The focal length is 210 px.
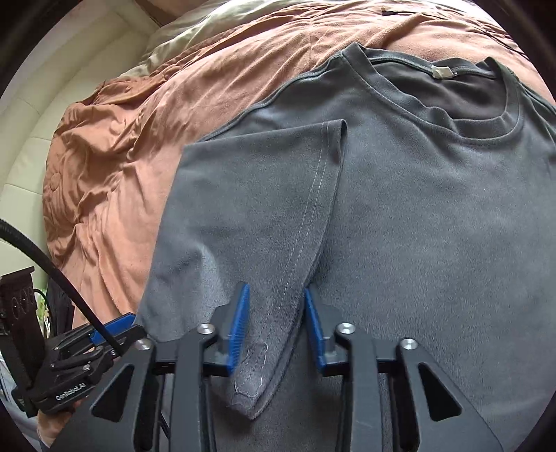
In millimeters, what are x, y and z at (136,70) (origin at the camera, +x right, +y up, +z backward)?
(-462, 532, -459)

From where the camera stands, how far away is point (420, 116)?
0.114 meters

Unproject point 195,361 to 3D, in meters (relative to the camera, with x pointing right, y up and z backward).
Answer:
(-0.027, -0.042, -0.061)

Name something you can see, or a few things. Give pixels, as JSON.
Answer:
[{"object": "cream padded wall", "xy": [52, 122]}]

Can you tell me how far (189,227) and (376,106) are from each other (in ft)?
0.575

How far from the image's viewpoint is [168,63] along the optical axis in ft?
1.430

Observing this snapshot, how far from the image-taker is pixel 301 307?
0.110 meters

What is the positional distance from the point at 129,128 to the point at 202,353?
1.611ft

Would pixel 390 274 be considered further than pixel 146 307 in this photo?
No

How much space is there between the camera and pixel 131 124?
1.172ft

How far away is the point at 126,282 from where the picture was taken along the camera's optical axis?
18.6cm

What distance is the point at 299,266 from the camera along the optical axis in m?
0.122

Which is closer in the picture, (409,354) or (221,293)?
(409,354)

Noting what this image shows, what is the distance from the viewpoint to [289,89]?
0.171 metres

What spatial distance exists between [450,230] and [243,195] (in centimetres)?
13.9

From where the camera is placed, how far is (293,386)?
3.65 inches

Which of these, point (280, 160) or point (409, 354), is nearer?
point (409, 354)

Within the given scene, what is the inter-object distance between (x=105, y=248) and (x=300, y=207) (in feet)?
0.898
